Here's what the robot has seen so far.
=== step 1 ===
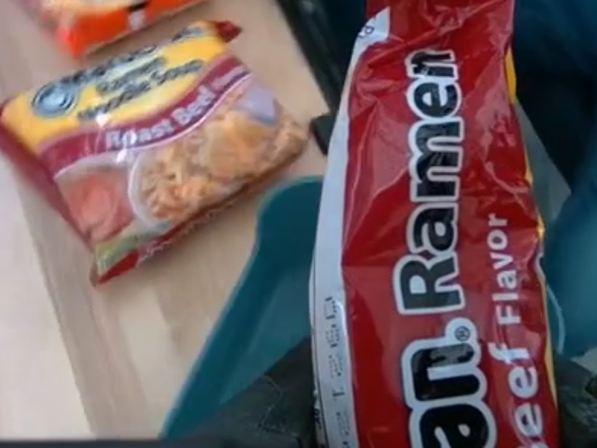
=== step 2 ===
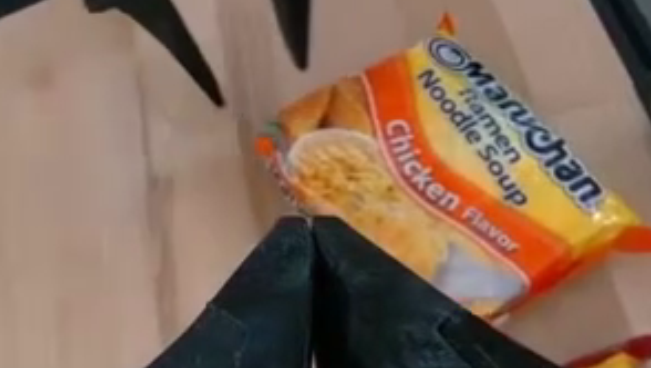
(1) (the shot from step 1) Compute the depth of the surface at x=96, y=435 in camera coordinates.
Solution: 24.1 centimeters
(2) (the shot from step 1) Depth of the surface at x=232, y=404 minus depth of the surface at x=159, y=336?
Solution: -19.6 centimeters
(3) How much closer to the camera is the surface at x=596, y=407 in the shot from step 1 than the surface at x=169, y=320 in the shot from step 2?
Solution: 25.3 centimeters
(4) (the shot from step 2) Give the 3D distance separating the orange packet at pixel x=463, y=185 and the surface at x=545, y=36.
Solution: 11.1 centimeters
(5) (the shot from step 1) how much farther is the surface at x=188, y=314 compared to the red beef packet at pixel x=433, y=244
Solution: 21.2 centimeters
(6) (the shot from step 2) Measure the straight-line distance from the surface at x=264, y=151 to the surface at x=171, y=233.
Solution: 5.7 centimeters
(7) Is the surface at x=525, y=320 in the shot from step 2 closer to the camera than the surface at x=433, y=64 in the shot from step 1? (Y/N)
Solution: N
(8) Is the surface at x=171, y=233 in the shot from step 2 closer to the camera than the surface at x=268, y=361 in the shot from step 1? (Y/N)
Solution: N
